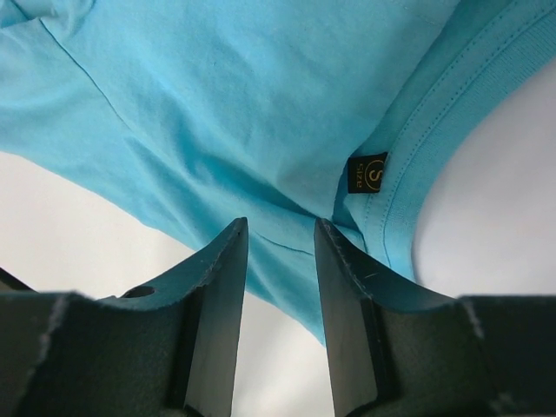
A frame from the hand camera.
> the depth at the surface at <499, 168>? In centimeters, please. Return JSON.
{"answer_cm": 14.0}
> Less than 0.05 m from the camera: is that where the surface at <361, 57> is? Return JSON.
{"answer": false}
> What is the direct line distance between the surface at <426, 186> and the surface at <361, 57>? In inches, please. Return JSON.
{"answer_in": 2.4}
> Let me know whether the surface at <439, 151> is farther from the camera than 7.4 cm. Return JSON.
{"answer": true}
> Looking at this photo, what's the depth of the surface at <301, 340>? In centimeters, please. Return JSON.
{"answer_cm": 23.5}
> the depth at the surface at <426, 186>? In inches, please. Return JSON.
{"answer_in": 5.9}
